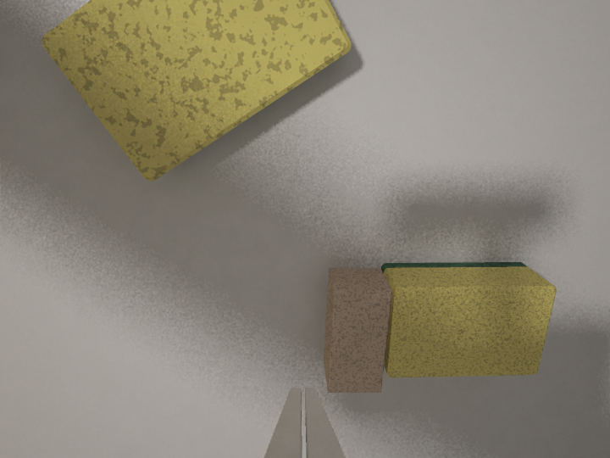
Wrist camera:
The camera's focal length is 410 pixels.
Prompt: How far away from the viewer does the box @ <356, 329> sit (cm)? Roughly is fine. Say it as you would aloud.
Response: twenty-two centimetres

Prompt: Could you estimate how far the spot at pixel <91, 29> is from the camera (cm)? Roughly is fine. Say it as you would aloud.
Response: seventeen centimetres

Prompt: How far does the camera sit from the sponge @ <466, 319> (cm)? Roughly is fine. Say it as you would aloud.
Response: twenty-one centimetres

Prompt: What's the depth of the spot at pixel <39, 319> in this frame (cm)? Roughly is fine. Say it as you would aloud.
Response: twenty-four centimetres

